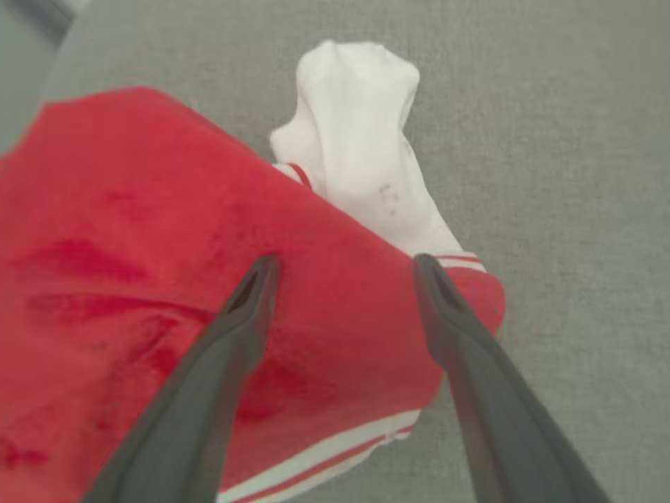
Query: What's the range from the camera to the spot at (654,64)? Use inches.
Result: Approx. 6.9 inches.
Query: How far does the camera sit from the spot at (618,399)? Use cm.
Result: Approx. 14.0 centimeters.
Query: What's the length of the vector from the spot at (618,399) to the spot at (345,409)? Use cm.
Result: Approx. 12.3 centimeters.
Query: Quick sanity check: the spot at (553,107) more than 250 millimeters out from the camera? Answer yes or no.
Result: No.
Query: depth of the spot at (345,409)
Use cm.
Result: Approx. 12.7 centimeters.
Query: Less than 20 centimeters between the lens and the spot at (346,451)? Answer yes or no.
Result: Yes.
